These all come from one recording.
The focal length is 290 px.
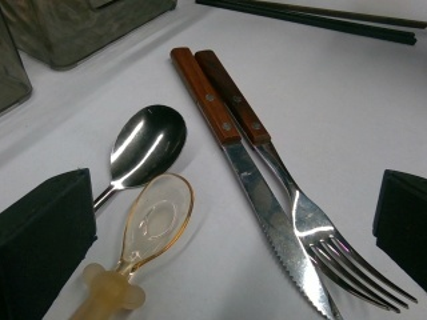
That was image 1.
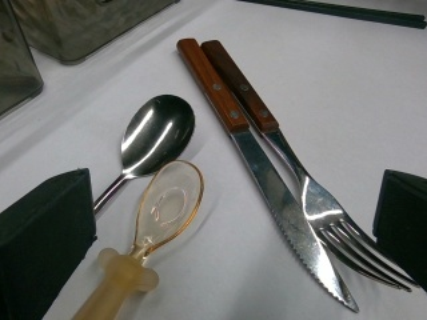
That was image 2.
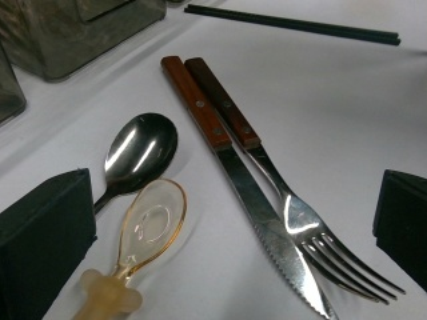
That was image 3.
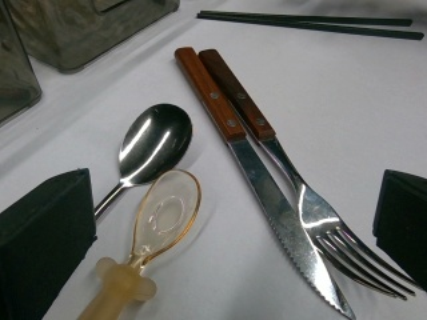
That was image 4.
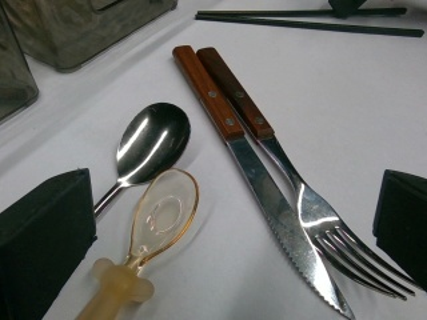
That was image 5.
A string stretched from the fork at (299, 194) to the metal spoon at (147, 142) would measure 3.5 inches.
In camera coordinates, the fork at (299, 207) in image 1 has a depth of 6.2 inches.
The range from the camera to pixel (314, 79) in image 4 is 9.4 inches.
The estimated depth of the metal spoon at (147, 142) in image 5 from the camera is 6.3 inches.
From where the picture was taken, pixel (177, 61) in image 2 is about 8.8 inches away.
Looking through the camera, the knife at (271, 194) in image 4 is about 6.2 inches away.
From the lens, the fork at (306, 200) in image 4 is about 6.3 inches away.
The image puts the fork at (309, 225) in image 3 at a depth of 6.1 inches.
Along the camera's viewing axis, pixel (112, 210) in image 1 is 5.7 inches out.
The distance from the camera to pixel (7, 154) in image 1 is 6.1 inches.
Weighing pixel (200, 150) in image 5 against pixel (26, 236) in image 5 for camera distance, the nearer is pixel (26, 236) in image 5.
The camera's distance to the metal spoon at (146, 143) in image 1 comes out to 6.2 inches.
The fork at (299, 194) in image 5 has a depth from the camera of 6.3 inches.
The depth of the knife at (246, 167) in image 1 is 6.5 inches.
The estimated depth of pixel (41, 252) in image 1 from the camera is 2.4 inches.
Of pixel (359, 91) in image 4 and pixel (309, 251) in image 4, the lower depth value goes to pixel (309, 251) in image 4.
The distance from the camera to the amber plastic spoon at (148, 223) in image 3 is 5.8 inches.
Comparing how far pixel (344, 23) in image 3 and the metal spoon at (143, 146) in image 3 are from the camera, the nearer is the metal spoon at (143, 146) in image 3.
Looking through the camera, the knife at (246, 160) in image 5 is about 6.6 inches away.
